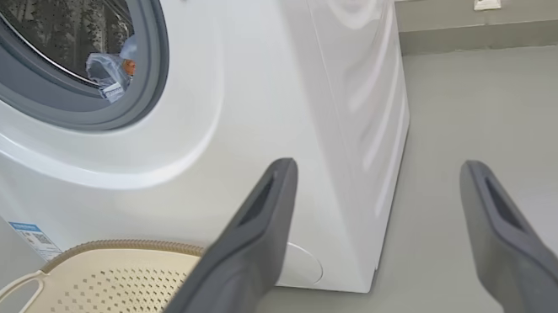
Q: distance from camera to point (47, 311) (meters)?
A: 0.490 meters
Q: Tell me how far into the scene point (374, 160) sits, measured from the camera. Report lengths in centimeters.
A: 45.2 centimeters
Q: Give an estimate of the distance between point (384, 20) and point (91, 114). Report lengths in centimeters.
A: 33.0 centimeters
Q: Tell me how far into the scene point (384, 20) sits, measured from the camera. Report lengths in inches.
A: 18.9 inches
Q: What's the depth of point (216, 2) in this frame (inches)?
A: 10.6 inches
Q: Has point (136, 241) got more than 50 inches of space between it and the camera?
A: no
